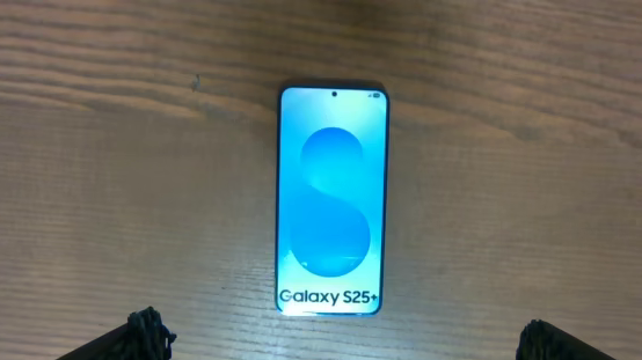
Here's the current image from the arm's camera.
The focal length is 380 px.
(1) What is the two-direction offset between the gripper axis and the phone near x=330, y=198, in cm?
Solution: left by 0.8 cm, down by 3.4 cm
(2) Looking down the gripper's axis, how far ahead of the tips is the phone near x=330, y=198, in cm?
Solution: 16.3 cm
